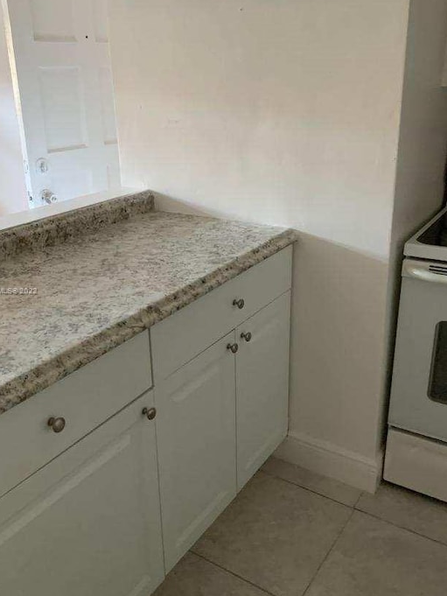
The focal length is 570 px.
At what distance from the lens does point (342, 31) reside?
155 centimetres

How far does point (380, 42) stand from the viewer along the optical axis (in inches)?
59.1

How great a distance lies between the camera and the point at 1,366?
38.8 inches

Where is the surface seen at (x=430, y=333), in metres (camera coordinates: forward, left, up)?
(1.74, -0.62, -0.11)

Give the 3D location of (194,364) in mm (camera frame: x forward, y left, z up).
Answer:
(1436, 73, -166)

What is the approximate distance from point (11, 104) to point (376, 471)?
97.0 inches

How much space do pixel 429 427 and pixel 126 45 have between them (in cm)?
159

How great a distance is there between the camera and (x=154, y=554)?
1.41 m

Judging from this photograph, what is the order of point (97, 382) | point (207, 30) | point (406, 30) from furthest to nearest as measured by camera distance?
point (207, 30) > point (406, 30) > point (97, 382)

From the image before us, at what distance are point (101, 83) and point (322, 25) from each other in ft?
5.30

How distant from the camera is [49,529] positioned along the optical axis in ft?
3.53

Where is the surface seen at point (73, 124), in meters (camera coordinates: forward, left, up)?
(2.76, 0.73, 0.84)

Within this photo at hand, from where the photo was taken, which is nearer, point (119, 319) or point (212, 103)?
point (119, 319)

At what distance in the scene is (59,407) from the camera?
1045 millimetres

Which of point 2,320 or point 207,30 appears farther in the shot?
point 207,30

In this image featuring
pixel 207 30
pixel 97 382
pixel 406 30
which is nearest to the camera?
pixel 97 382

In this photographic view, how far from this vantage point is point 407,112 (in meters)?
1.58

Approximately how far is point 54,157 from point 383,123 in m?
1.68

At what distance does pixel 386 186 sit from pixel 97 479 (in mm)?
1079

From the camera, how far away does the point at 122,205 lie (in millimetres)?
1896

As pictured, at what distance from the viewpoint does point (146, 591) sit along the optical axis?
141 cm

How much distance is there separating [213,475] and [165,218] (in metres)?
0.86

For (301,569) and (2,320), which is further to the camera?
(301,569)
